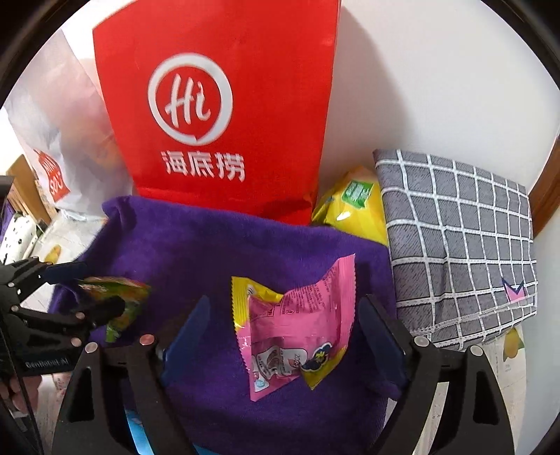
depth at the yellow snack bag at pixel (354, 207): 217 mm
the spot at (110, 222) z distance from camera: 207 mm
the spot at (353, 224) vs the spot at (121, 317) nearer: the spot at (121, 317)
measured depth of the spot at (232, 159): 173 mm
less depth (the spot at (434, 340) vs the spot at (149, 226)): the spot at (434, 340)
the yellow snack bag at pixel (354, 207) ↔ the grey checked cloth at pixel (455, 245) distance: 131 mm
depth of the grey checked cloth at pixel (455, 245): 188 mm
